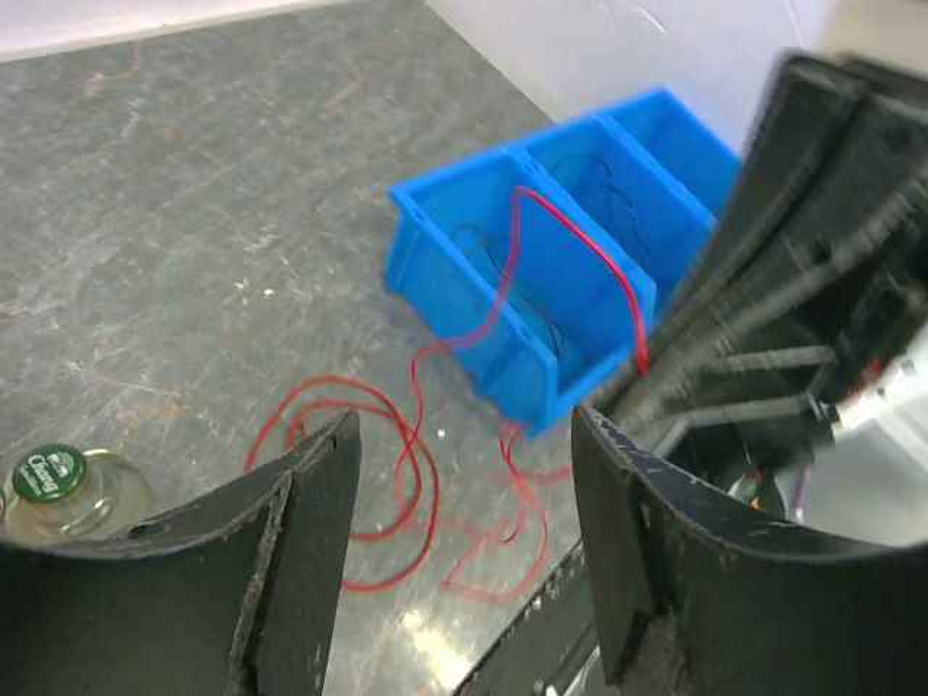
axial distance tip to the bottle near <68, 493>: 3.1cm
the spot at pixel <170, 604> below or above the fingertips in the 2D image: below
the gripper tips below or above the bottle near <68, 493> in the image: above
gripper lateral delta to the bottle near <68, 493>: left by 17.5cm
